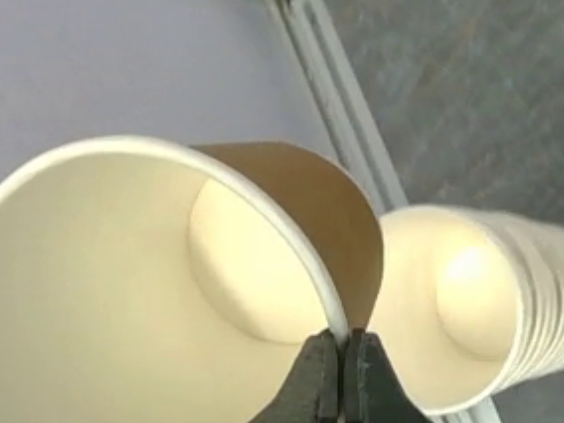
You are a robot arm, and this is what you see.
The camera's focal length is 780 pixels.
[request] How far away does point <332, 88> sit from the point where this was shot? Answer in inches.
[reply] 26.4 in
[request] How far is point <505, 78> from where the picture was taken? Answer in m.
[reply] 0.573 m
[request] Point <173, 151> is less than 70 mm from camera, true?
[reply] no
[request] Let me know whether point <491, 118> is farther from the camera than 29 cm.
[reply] yes
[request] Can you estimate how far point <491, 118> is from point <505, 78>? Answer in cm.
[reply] 3.1 cm
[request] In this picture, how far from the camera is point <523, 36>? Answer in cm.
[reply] 56.6 cm
